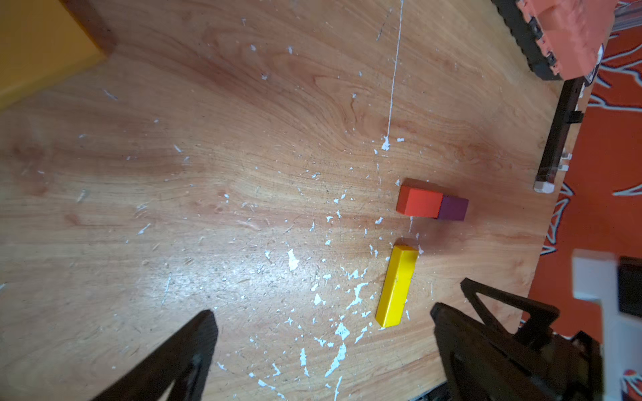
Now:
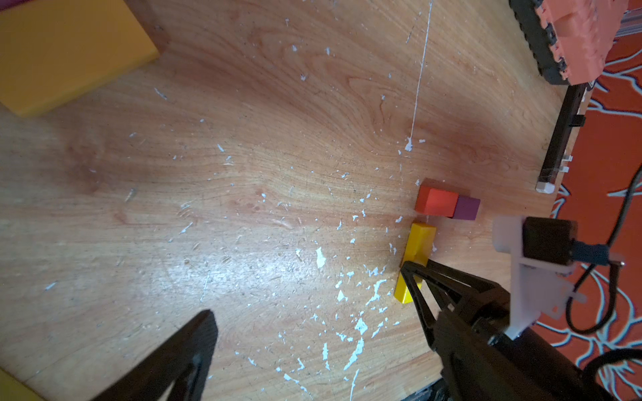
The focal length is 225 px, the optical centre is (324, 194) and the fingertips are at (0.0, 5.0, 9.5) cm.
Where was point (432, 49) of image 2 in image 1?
[406, 47]
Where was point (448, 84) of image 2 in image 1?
[426, 81]
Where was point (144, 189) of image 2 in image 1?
[97, 190]
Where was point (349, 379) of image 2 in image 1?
[332, 386]
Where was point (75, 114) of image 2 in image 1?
[20, 115]
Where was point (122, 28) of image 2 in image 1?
[58, 29]
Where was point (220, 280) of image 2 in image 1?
[183, 282]
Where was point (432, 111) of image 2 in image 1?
[410, 109]
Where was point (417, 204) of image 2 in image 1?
[398, 205]
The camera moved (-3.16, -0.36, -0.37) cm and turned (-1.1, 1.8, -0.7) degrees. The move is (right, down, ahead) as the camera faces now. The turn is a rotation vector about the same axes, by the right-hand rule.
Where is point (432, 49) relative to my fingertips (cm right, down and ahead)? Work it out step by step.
Same point in image 1: (406, 47)
Lens distortion: small
Without the rotation = (406, 47) rotated by (1.1, -1.8, 0.7) degrees = (401, 43)
Shift in x = 401 - 432 = -31 px
Pixels from centre = 401 - 324 = 77 px
Depth = (focal length · move right - pixels from centre · move ahead) / shift = (225 · (-3.16) - 77 · (-0.37)) / (-31) = (-711 - (-28.49)) / (-31) = -682.51 / (-31) = 22.0 cm
Right of the camera ≈ 10.6 cm
Down from the camera ≈ -13.3 cm
From the fingertips = (right, down, depth) - fingertips = (10.6, -13.3, 22.0) - (0.0, 5.0, 9.5) = (10.6, -18.3, 12.5) cm
Between the fingers? no
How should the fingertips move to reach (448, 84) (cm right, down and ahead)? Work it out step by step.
Same point in image 1: (426, 81)
Lens distortion: small
Without the rotation = (426, 81) rotated by (1.1, -1.8, 0.7) degrees = (420, 78)
Shift in x = 420 - 448 = -28 px
Pixels from centre = 420 - 324 = 96 px
Depth = (focal length · move right - pixels from centre · move ahead) / shift = (225 · (-3.16) - 96 · (-0.37)) / (-28) = (-711 - (-35.52)) / (-28) = -675.48 / (-28) = 24.1 cm
Right of the camera ≈ 13.3 cm
Down from the camera ≈ -11.1 cm
From the fingertips = (right, down, depth) - fingertips = (13.3, -11.1, 24.1) - (0.0, 5.0, 9.5) = (13.3, -16.1, 14.6) cm
Between the fingers? no
